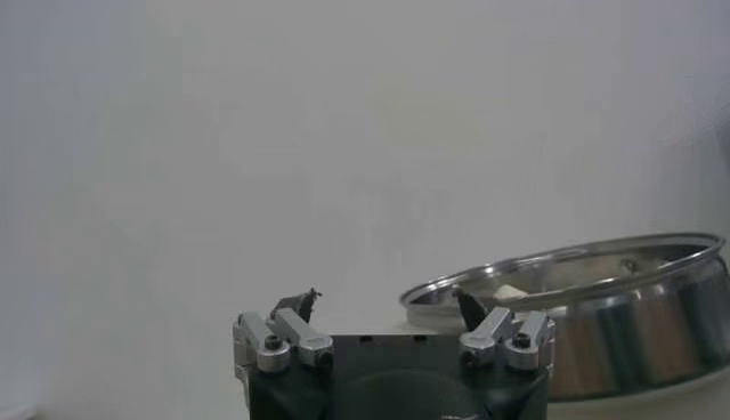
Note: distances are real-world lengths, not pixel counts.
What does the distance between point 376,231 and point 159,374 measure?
463 mm

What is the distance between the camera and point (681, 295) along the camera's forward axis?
249 mm

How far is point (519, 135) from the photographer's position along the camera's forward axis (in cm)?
74.3

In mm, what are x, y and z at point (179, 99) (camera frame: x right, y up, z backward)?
(-343, 204, -684)

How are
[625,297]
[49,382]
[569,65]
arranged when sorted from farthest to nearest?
1. [569,65]
2. [49,382]
3. [625,297]

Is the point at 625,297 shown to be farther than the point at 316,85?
No

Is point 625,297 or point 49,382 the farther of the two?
point 49,382

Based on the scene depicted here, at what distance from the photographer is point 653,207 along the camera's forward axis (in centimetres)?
76.3

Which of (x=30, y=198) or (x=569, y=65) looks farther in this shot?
(x=569, y=65)

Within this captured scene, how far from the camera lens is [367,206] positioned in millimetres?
706

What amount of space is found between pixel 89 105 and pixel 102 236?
0.236 meters

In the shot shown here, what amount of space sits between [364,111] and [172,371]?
23.04 inches

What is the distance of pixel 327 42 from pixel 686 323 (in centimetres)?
68.0

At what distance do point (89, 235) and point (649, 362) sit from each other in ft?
2.599

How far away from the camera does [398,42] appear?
2.400 feet

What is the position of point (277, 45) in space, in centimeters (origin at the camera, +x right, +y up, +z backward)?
(-16.9, 31.5, -70.8)

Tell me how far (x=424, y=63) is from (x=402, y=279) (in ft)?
1.378

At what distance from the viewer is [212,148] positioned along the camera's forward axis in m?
0.685

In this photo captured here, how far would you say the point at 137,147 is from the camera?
67.1 cm

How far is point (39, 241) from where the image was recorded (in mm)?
645

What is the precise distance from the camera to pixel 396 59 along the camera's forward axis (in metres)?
0.729

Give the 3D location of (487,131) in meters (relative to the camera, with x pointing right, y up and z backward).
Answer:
(0.237, 0.156, -0.737)

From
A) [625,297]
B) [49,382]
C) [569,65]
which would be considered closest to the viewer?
[625,297]
